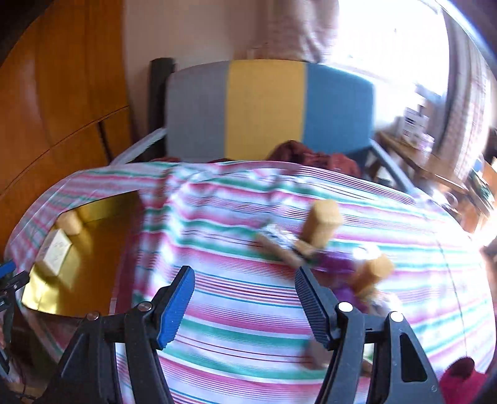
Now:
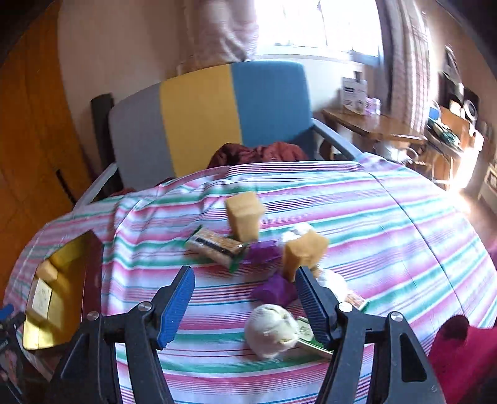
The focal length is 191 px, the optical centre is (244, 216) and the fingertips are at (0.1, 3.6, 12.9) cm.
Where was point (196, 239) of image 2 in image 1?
[266, 232]
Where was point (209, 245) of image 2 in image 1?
[281, 242]
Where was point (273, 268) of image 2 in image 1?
[338, 280]
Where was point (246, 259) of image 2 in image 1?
[322, 266]
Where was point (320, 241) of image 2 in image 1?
[389, 266]
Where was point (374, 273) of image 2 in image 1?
[413, 304]
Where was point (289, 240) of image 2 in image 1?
[368, 259]
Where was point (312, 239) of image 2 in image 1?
[385, 262]
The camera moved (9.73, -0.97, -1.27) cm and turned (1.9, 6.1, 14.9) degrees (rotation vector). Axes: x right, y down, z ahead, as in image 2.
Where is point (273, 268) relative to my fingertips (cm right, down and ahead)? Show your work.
In image 1: (338, 280)
Lens distortion: too large to triangulate
Estimated depth ≈ 29.3 cm
Right of the camera ≈ 4.7 cm
Down from the camera ≈ 8.2 cm
Offset = (right, down, depth) - fingertips = (4.7, 8.2, 29.3) - (0.1, 3.6, 12.9) = (4.6, 4.6, 16.4) cm
Between the fingers? no
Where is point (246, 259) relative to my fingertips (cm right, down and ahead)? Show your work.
In image 1: (322, 266)
Lens distortion: too large to triangulate
Estimated depth ≈ 27.8 cm
Right of the camera = (x - centre x) · depth / focal length = (246 - 244) · 27.8 / 191 = 0.3 cm
Down from the camera = (y - centre y) · depth / focal length = (259 - 216) · 27.8 / 191 = 6.3 cm
Offset = (right, down, depth) - fingertips = (0.3, 6.3, 27.8) - (0.1, 3.6, 12.9) = (0.2, 2.7, 14.9) cm
Between the fingers? no
